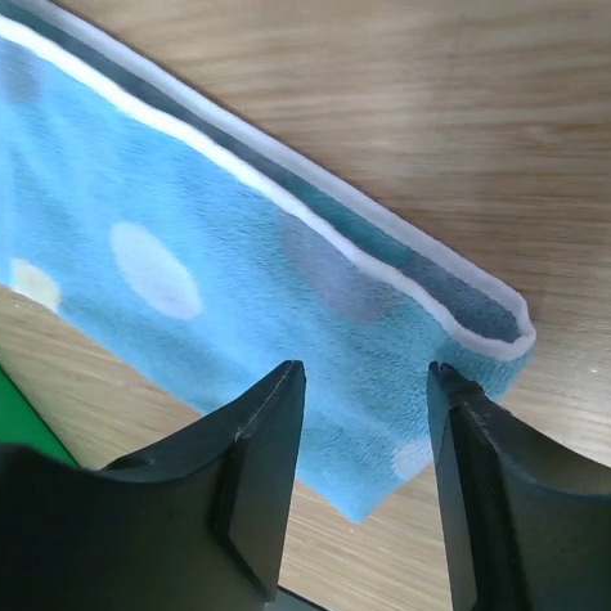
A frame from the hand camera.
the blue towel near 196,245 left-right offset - Left: 2.3 inches
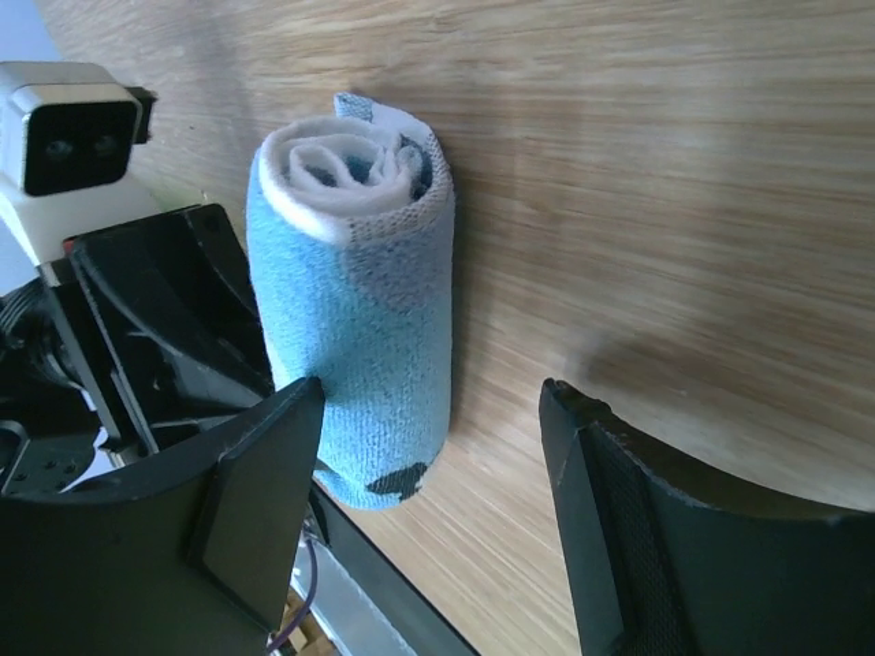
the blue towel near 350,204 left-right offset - Left: 0.7 inches
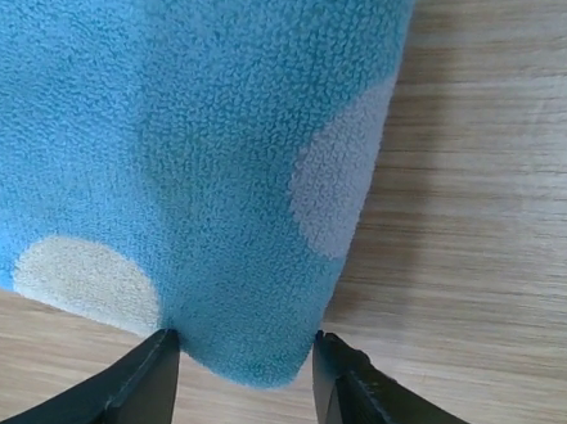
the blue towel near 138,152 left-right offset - Left: 1.0 inches
